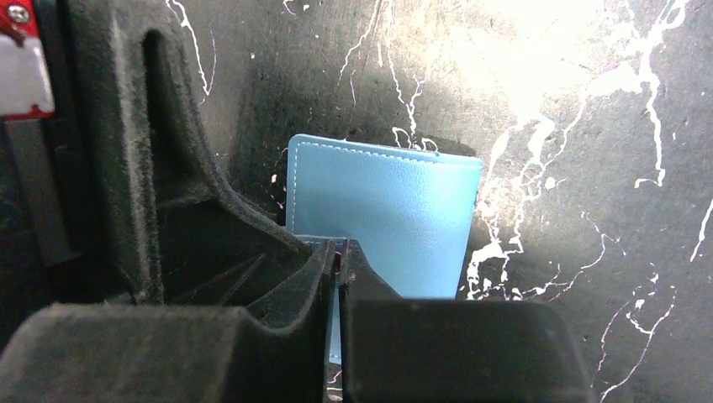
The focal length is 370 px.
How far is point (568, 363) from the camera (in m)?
0.030
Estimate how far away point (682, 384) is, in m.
0.175
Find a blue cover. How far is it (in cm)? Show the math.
Position in the image: (384, 196)
Endpoints: (286, 206), (469, 231)
Span in the image = sqrt((469 - 286)^2 + (231 - 206)^2) = 185 px
True span: about 7.7 cm
Depth = focal length * true span / span in the image = 370 * 7.7 / 185 = 15.4 cm
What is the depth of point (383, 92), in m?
0.150
